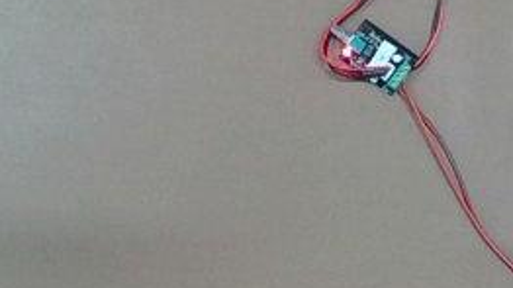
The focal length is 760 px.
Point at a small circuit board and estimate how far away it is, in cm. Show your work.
Pixel: (371, 49)
Endpoints: (351, 38), (406, 77)
Apparent size = sqrt((406 - 351)^2 + (77 - 38)^2) = 67 px
Actual size ≈ 5.0 cm
Distance = focal length * actual size / apparent size = 760 * 5.0 / 67 = 56.7 cm
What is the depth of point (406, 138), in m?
0.57
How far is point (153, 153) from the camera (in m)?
0.57
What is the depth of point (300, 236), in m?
0.58
